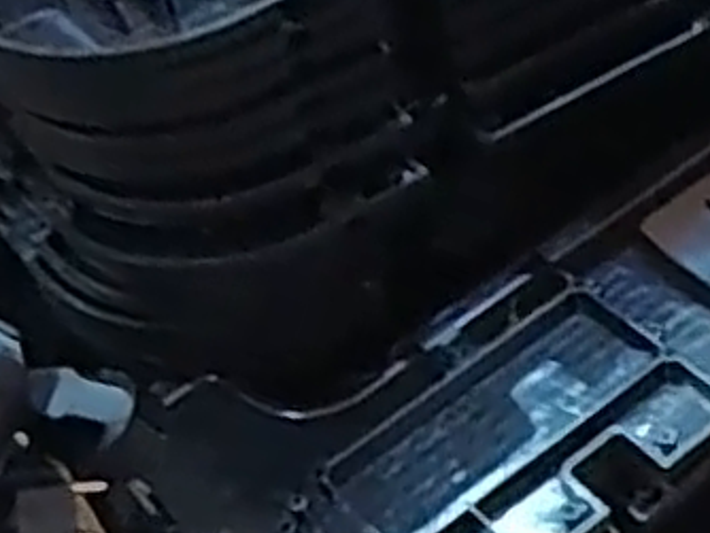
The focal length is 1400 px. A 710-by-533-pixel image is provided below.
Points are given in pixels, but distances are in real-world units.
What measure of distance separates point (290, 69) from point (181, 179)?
0.171 feet

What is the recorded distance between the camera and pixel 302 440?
0.514 meters

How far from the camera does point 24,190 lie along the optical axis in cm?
53.6

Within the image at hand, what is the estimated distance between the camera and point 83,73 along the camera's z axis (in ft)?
1.513

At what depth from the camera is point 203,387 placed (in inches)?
21.05

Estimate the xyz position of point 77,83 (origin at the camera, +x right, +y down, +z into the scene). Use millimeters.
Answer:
(-88, -58, 465)

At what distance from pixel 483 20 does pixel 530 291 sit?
102 mm

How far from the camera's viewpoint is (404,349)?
0.519 meters

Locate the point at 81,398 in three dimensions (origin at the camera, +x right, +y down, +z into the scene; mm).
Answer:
(-87, 42, 453)

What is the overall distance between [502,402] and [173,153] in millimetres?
144

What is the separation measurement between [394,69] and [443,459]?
0.449ft

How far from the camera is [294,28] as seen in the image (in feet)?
1.511

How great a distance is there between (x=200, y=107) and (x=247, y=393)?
0.454 ft

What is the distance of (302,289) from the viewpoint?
555 millimetres

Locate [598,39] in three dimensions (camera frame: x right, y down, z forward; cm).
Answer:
(9.1, -8.5, 52.2)

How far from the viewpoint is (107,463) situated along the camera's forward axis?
46.5 cm

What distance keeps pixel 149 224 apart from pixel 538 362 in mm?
146

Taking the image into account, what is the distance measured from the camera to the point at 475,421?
49.6 centimetres
